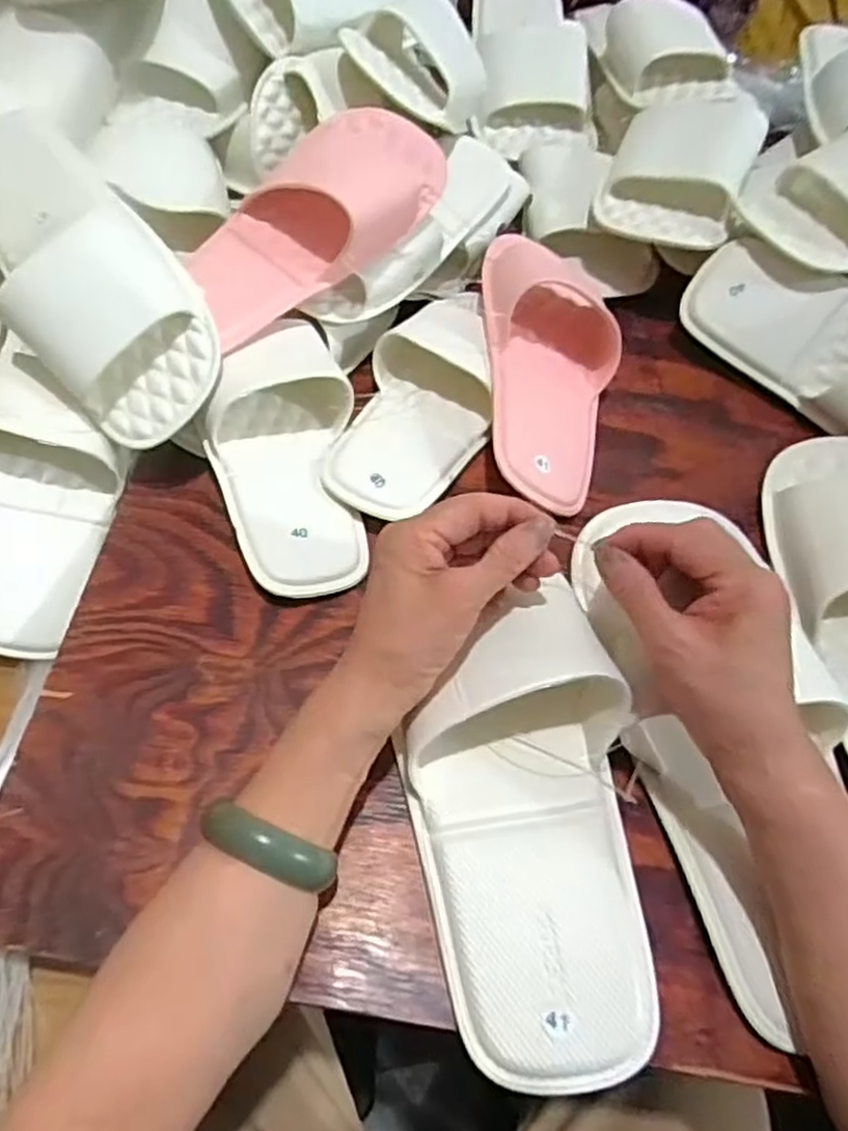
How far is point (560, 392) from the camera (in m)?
0.502
